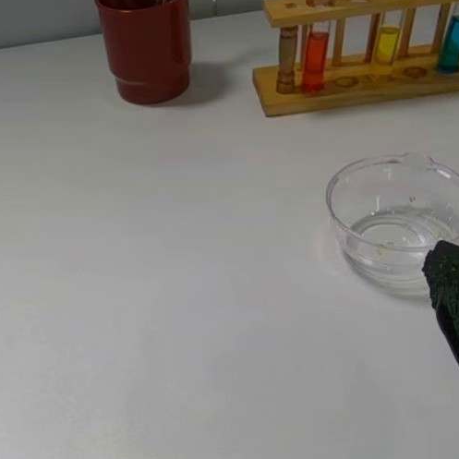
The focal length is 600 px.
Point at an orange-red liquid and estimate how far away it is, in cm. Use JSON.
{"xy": [320, 37], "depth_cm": 46.7}
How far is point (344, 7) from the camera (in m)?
0.439
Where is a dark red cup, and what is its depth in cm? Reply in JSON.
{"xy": [143, 26], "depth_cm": 48.7}
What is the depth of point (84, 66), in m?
0.599
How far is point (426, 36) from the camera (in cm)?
54.1
